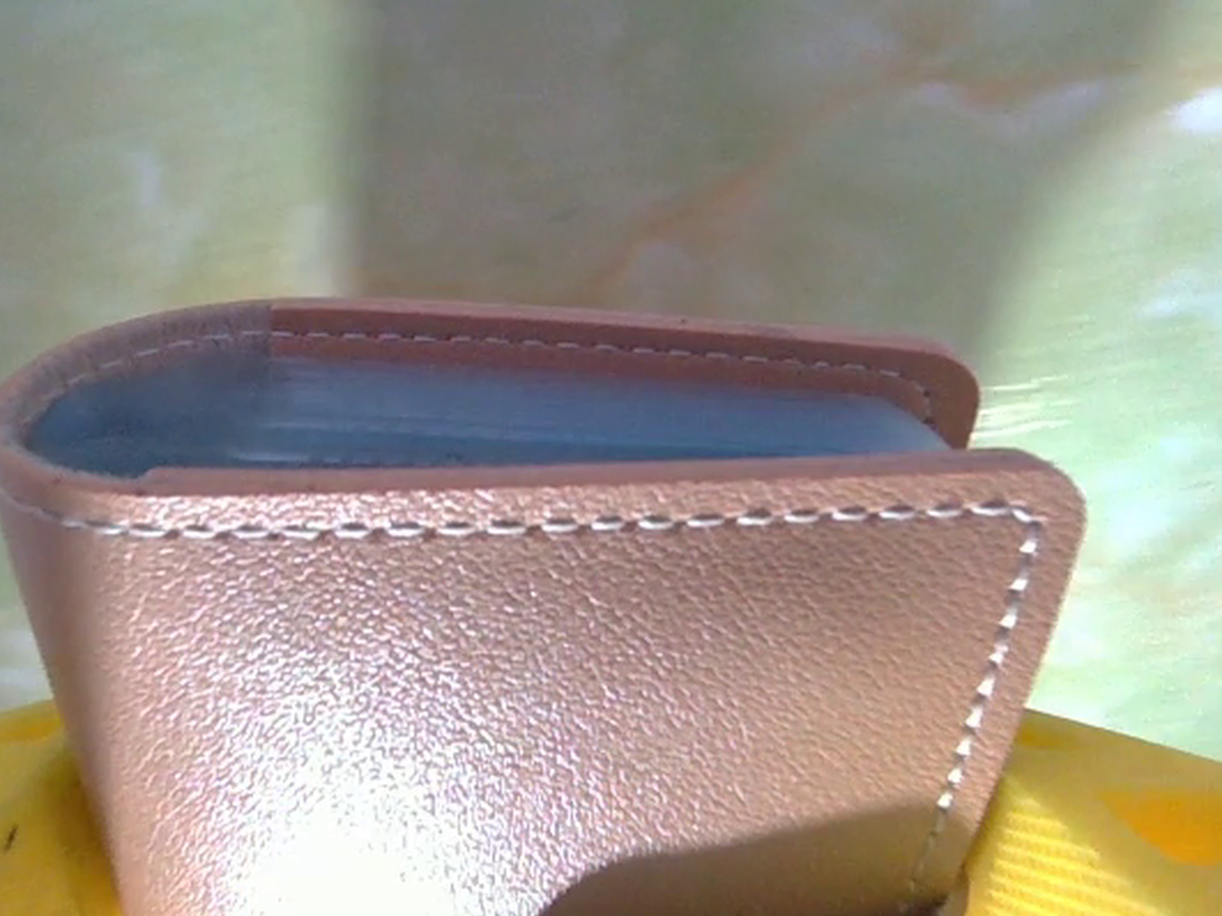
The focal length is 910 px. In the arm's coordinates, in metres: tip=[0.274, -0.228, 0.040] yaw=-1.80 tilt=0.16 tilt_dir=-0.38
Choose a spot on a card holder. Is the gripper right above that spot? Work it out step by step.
Card holder: pixel (472, 627)
Spot straight below the gripper: (525, 677)
Error right in the image ≈ -0.004 m
Error up in the image ≈ 0.028 m
Image right, in the arm's axes = (cos(yaw), sin(yaw)) = (cos(-1.80), sin(-1.80)) = (-0.227, -0.974)
Image up, in the arm's axes = (-sin(yaw), cos(yaw)) = (0.974, -0.227)
Move = error right * image right + error up * image up = -0.004 * (-0.227, -0.974) + 0.028 * (0.974, -0.227) = (0.028, -0.002) m
Target = tip + move = (0.274, -0.228) + (0.028, -0.002) = (0.302, -0.230) m
Distance to move = sqrt(0.028^2 + (-0.002)^2) = 0.028 m
Lined up (within 0.02 m)? 0.028 >= 0.02, so no
